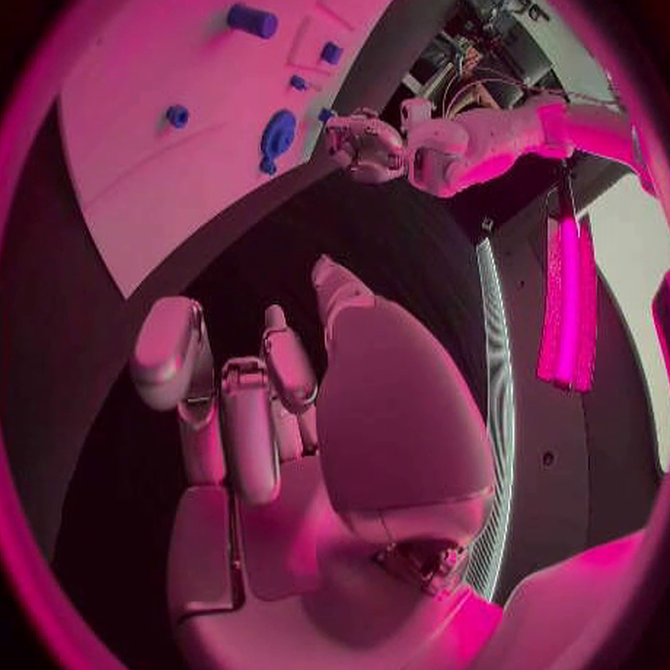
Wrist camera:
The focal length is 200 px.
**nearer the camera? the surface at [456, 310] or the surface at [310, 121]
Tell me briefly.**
The surface at [310, 121] sits closer.

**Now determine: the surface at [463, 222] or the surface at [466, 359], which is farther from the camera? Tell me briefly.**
Farther: the surface at [463, 222]

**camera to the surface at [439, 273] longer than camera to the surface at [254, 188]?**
Yes

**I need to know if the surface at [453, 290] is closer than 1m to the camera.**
No

